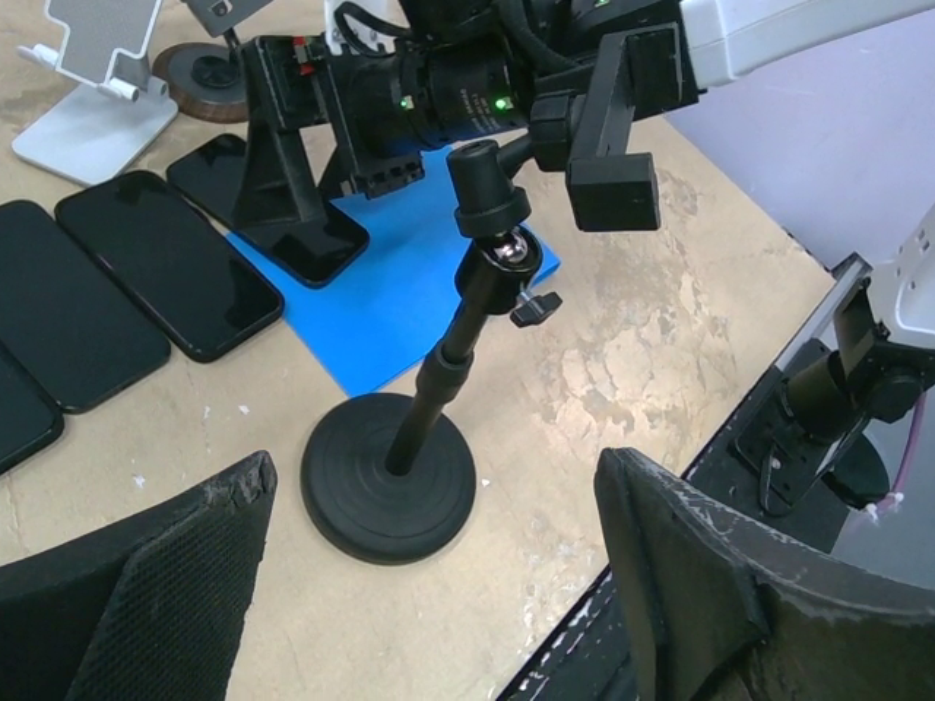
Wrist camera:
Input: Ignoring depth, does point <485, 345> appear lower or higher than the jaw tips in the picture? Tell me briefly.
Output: In the picture, point <485, 345> appears higher than the jaw tips.
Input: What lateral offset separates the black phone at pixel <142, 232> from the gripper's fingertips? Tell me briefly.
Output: Probably 22.0 cm to the left.
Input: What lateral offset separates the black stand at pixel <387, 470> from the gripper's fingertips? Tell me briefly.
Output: Probably 5.0 cm to the left.
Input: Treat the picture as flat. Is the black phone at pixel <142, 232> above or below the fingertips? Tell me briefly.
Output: The black phone at pixel <142, 232> appears above the fingertips in the picture.
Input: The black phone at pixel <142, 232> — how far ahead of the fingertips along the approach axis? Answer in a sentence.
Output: It's 26.3 cm.
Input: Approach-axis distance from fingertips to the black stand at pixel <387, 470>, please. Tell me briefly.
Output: Roughly 12.9 cm ahead of the tips.
